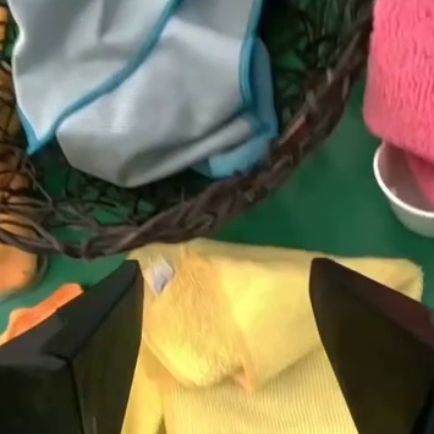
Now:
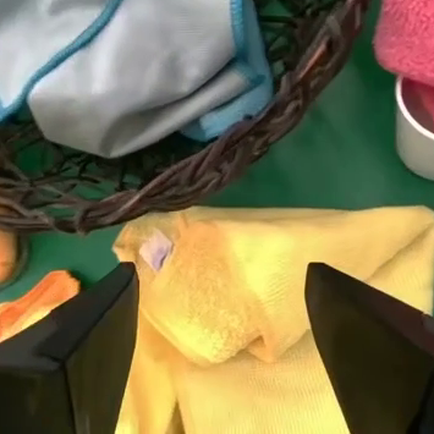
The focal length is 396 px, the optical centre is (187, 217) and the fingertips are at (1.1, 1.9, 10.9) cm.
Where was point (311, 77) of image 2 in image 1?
[299, 139]
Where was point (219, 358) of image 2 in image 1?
[204, 382]
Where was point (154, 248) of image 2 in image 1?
[157, 273]
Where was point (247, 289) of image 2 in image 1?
[235, 320]
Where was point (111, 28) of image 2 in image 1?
[134, 78]
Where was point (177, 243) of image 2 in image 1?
[178, 271]
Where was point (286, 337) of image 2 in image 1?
[267, 369]
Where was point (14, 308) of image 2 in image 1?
[30, 314]
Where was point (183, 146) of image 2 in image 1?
[194, 180]
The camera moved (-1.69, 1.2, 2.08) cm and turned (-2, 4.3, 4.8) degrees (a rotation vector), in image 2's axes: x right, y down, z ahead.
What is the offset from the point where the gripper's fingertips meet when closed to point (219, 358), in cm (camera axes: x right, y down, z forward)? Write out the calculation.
Match in image 1: (204, 382)
Lens distortion: small
Without the rotation = (204, 382) rotated by (2, -4.3, -4.8) degrees = (187, 365)
Parallax in x = 187 - 219 = -32 px
Pixels from centre = 187 - 187 = 0 px
Depth = (focal length * move right - pixels from centre * move ahead) / parallax = (396 * (-1.69) - 0 * 2.08) / (-32) = (-669.24 - 0) / (-32) = -669.24 / (-32) = 20.9 cm
Right of the camera = (x - centre x) * depth / focal length = (219 - 187) * 20.9 / 396 = 1.7 cm
Down from the camera = (y - centre y) * depth / focal length = (358 - 217) * 20.9 / 396 = 7.4 cm
From the fingertips = (right, down, depth) - fingertips = (1.7, 7.4, 20.9) - (1.1, 1.9, 10.9) = (0.6, 5.5, 10.0) cm
Between the fingers? no
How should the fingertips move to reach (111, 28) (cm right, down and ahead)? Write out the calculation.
Match in image 1: (134, 78)
Lens distortion: small
Without the rotation = (134, 78) rotated by (2, -4.3, -4.8) degrees = (90, 67)
Parallax in y = 67 - 28 = 39 px
Pixels from centre = 67 - 217 = -150 px
Depth = (focal length * move down - pixels from centre * move ahead) / parallax = (396 * 1.2 - (-150) * 2.08) / 39 = (475.2 - (-312)) / 39 = 787.2 / 39 = 20.2 cm
Right of the camera = (x - centre x) * depth / focal length = (111 - 187) * 20.2 / 396 = -3.9 cm
Down from the camera = (y - centre y) * depth / focal length = (28 - 217) * 20.2 / 396 = -9.6 cm
From the fingertips = (right, down, depth) - fingertips = (-3.9, -9.6, 20.2) - (1.1, 1.9, 10.9) = (-5.0, -11.5, 9.3) cm
Between the fingers? no
